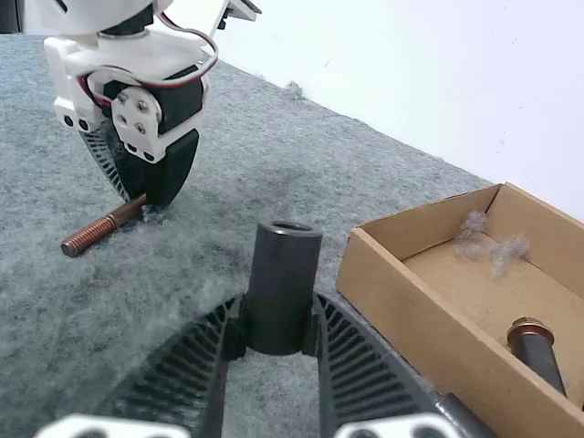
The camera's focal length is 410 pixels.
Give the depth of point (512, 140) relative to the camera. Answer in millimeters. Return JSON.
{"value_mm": 398}
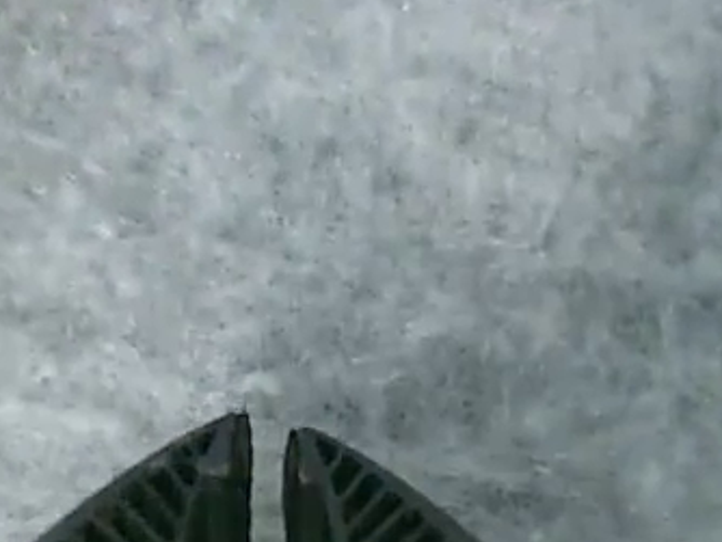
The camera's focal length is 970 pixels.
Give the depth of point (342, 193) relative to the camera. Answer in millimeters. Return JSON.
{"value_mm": 145}
